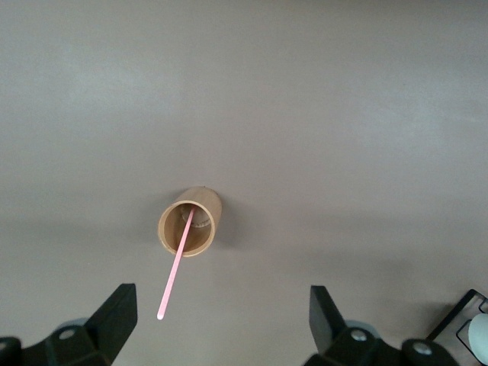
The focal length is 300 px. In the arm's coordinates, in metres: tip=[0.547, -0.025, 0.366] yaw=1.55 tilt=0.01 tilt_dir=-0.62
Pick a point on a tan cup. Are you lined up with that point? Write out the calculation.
Tan cup: pixel (202, 197)
Where the gripper would land: (239, 191)
Gap right in the image ≈ -0.055 m
Gap up in the image ≈ 0.003 m
Image right, in the arm's axes = (cos(yaw), sin(yaw)) = (cos(1.55), sin(1.55)) = (0.021, 1.000)
Image up, in the arm's axes = (-sin(yaw), cos(yaw)) = (-1.000, 0.021)
Move = gap right × image right + gap up × image up = -0.055 × (0.021, 1.000) + 0.003 × (-1.000, 0.021) = (-0.004, -0.055) m
New position = tip + move = (0.547, -0.025) + (-0.004, -0.055) = (0.543, -0.080) m
Length of the move = √((-0.004)² + (-0.055)²) = 0.055 m
Lined up (within 0.02 m)? 0.055 ≥ 0.02, so no
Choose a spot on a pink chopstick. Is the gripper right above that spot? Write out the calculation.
Pink chopstick: pixel (166, 293)
Where the gripper would land: (239, 191)
Gap right in the image ≈ -0.088 m
Gap up in the image ≈ -0.100 m
Image right, in the arm's axes = (cos(yaw), sin(yaw)) = (cos(1.55), sin(1.55)) = (0.021, 1.000)
Image up, in the arm's axes = (-sin(yaw), cos(yaw)) = (-1.000, 0.021)
Move = gap right × image right + gap up × image up = -0.088 × (0.021, 1.000) + (-0.100) × (-1.000, 0.021) = (0.098, -0.090) m
New position = tip + move = (0.547, -0.025) + (0.098, -0.090) = (0.645, -0.115) m
Length of the move = √(0.098² + (-0.090)²) = 0.133 m
Lined up (within 0.02 m)? 0.133 ≥ 0.02, so no
